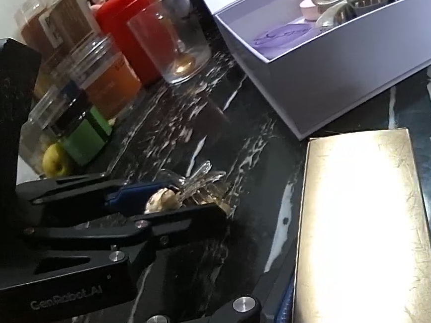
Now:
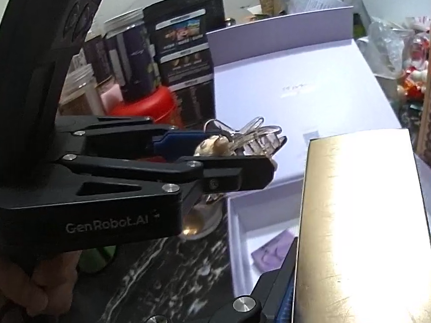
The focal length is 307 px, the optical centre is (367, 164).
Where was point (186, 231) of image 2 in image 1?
[179, 70]
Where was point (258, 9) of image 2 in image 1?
out of view
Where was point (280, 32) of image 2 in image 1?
out of view
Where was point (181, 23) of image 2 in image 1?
out of view
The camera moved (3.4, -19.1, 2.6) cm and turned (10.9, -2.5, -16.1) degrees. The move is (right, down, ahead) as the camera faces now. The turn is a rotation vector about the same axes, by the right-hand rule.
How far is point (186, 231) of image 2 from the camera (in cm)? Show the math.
Same point in image 1: (179, 70)
Lens distortion: too large to triangulate
Estimated depth ≈ 31.4 cm
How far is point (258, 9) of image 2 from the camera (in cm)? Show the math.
Same point in image 1: out of view, so can't triangulate
Estimated depth ≈ 66.1 cm
